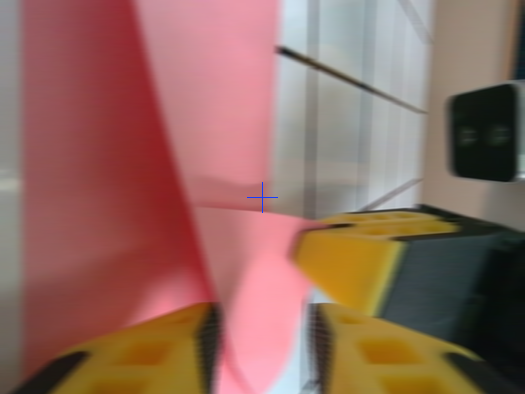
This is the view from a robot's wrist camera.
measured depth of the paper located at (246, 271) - 13.9cm
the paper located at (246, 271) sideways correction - left by 0.8cm
